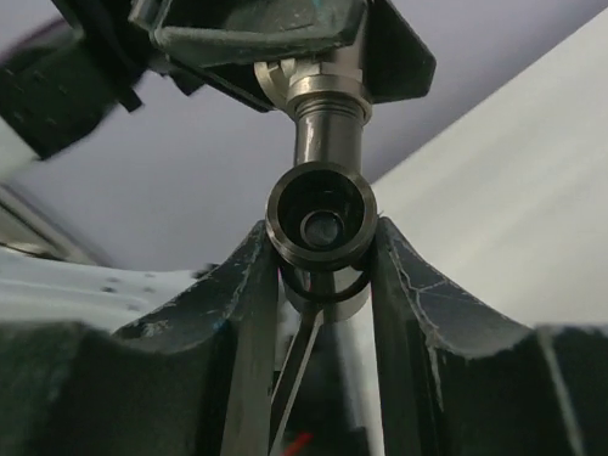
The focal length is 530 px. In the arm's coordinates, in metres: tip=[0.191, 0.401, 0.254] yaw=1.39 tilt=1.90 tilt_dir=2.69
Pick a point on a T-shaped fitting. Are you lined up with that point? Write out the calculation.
T-shaped fitting: at (321, 215)
Going straight down, the gripper lands: below the picture
Error right in the picture ≈ 0.006 m
Error up in the picture ≈ -0.011 m, ignoring height (the point only appears above the landing spot because of the viewpoint)
Picture right, in the arm's axes = (cos(yaw), sin(yaw)) = (cos(1.39), sin(1.39)) = (0.180, 0.984)
Picture up, in the arm's axes = (-sin(yaw), cos(yaw)) = (-0.984, 0.180)
Move = error right · picture right + error up · picture up = 0.006 · (0.180, 0.984) + (-0.011) · (-0.984, 0.180) = (0.012, 0.004) m
Target = tip + move = (0.191, 0.401) + (0.012, 0.004) = (0.203, 0.405) m
Distance to move = √(0.012² + 0.004²) = 0.013 m
Lined up (within 0.02 m)? 0.013 < 0.02, so yes
